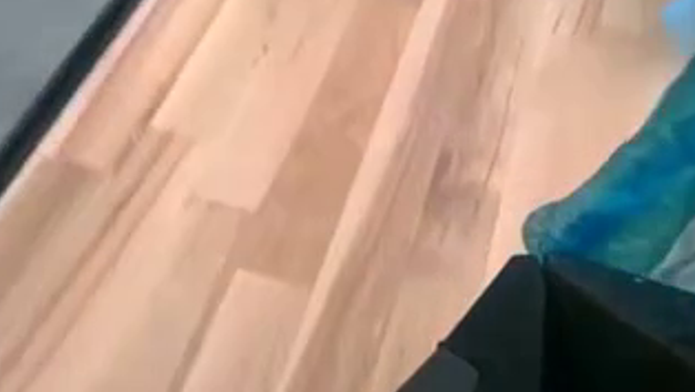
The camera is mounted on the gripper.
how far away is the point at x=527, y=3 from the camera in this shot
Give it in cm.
51.3 cm or so.
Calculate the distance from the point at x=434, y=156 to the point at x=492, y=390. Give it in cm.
About 38.4 cm.
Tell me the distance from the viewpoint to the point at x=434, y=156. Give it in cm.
About 44.3 cm.
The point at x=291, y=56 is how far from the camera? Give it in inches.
I'd say 19.3 in.
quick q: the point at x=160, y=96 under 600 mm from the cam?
Yes.
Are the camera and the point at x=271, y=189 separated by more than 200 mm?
Yes.
